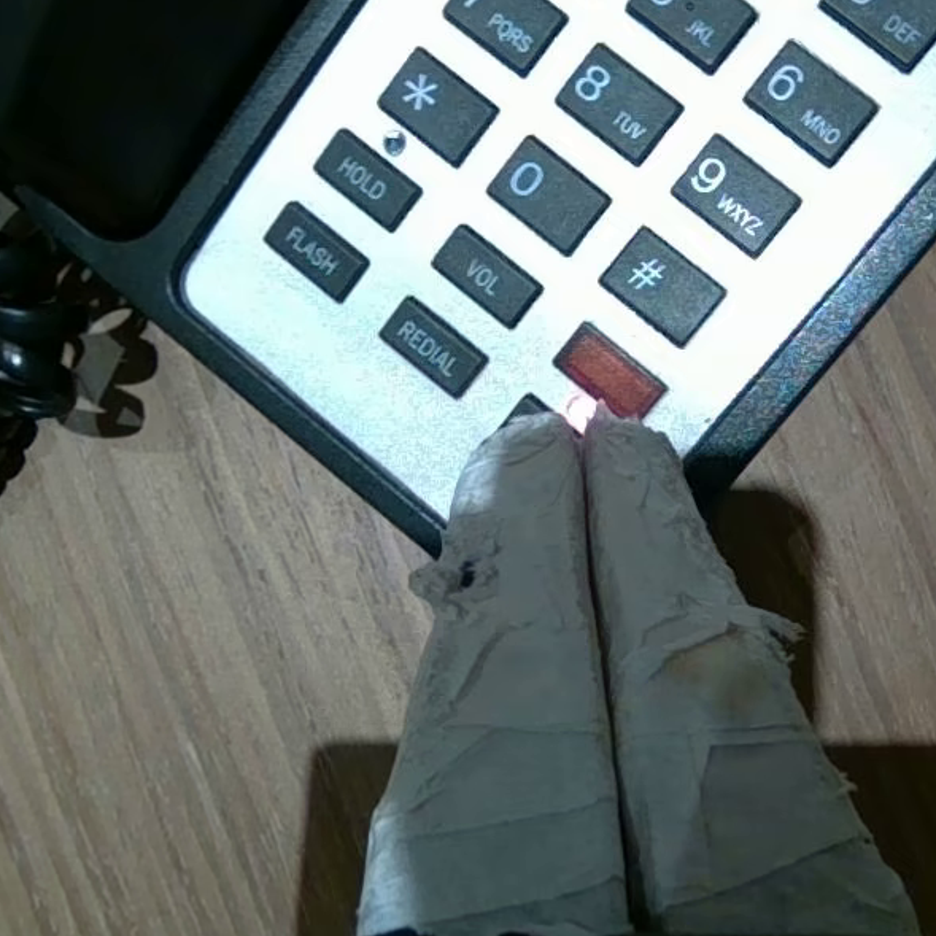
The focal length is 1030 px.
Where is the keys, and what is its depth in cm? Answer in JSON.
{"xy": [617, 108], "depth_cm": 13.9}
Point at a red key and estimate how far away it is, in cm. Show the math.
Location: (612, 374)
Edge pixels: (567, 341), (650, 410)
Apparent size = sqrt((650 - 567)^2 + (410 - 341)^2) = 108 px
True size: about 1.5 cm
Depth = focal length * true size / apparent size = 1030 * 1.5 / 108 = 14.3 cm
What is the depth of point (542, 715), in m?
0.088
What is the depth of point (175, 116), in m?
0.142
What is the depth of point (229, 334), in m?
0.153
